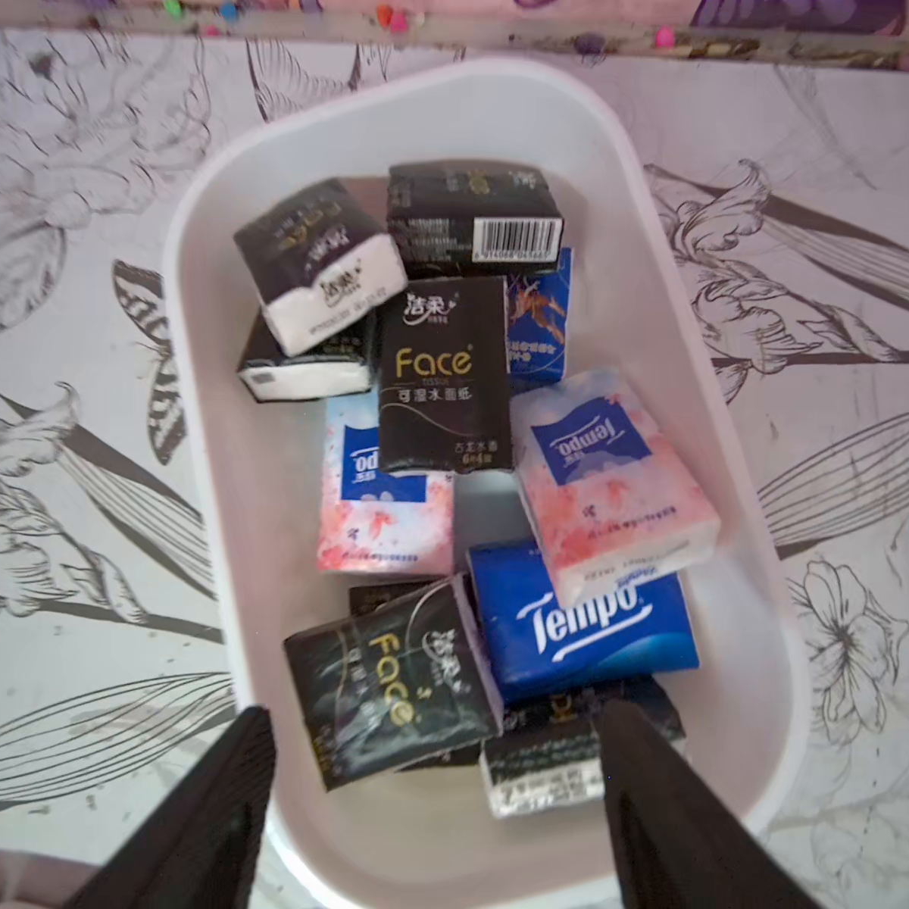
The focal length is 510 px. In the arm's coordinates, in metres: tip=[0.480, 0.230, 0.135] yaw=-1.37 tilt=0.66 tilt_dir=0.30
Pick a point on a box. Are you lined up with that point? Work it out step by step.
Box: pixel (235, 473)
Spot straight below the gripper: (454, 658)
Offset right in the image ≈ -0.075 m
Offset up in the image ≈ 0.056 m
Image right, in the arm's axes = (cos(yaw), sin(yaw)) = (cos(-1.37), sin(-1.37)) = (0.199, -0.980)
Image up, in the arm's axes = (-sin(yaw), cos(yaw)) = (0.980, 0.199)
Move = offset right × image right + offset up × image up = -0.075 × (0.199, -0.980) + 0.056 × (0.980, 0.199) = (0.040, 0.085) m
Target = tip + move = (0.480, 0.230) + (0.040, 0.085) = (0.520, 0.315) m
Length of the move = √(0.040² + 0.085²) = 0.094 m
Lined up (within 0.02 m)? 0.094 ≥ 0.02, so no
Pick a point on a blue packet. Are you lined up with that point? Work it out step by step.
Blue packet: pixel (581, 629)
Spot straight below the gripper: (454, 658)
Offset right in the image ≈ 0.044 m
Offset up in the image ≈ 0.007 m
Image right, in the arm's axes = (cos(yaw), sin(yaw)) = (cos(-1.37), sin(-1.37)) = (0.199, -0.980)
Image up, in the arm's axes = (-sin(yaw), cos(yaw)) = (0.980, 0.199)
Move = offset right × image right + offset up × image up = 0.044 × (0.199, -0.980) + 0.007 × (0.980, 0.199) = (0.016, -0.042) m
Target = tip + move = (0.480, 0.230) + (0.016, -0.042) = (0.496, 0.188) m
Length of the move = √(0.016² + (-0.042)²) = 0.045 m
Lined up (within 0.02 m)? 0.045 ≥ 0.02, so no
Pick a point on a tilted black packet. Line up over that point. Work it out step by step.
Tilted black packet: pixel (391, 683)
Spot straight below the gripper: (454, 658)
Offset right in the image ≈ -0.021 m
Offset up in the image ≈ -0.008 m
Image right, in the arm's axes = (cos(yaw), sin(yaw)) = (cos(-1.37), sin(-1.37)) = (0.199, -0.980)
Image up, in the arm's axes = (-sin(yaw), cos(yaw)) = (0.980, 0.199)
Move = offset right × image right + offset up × image up = -0.021 × (0.199, -0.980) + (-0.008) × (0.980, 0.199) = (-0.012, 0.019) m
Target = tip + move = (0.480, 0.230) + (-0.012, 0.019) = (0.468, 0.249) m
Length of the move = √((-0.012)² + 0.019²) = 0.022 m
Already lined up (within 0.02 m)? 0.022 ≥ 0.02, so no
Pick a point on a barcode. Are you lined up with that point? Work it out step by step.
Barcode: pixel (513, 235)
Spot straight below the gripper: (454, 658)
Offset right in the image ≈ 0.020 m
Offset up in the image ≈ 0.136 m
Image right, in the arm's axes = (cos(yaw), sin(yaw)) = (cos(-1.37), sin(-1.37)) = (0.199, -0.980)
Image up, in the arm's axes = (-sin(yaw), cos(yaw)) = (0.980, 0.199)
Move = offset right × image right + offset up × image up = 0.020 × (0.199, -0.980) + 0.136 × (0.980, 0.199) = (0.137, 0.007) m
Target = tip + move = (0.480, 0.230) + (0.137, 0.007) = (0.617, 0.237) m
Length of the move = √(0.137² + 0.007²) = 0.137 m
Lined up (within 0.02 m)? 0.137 ≥ 0.02, so no
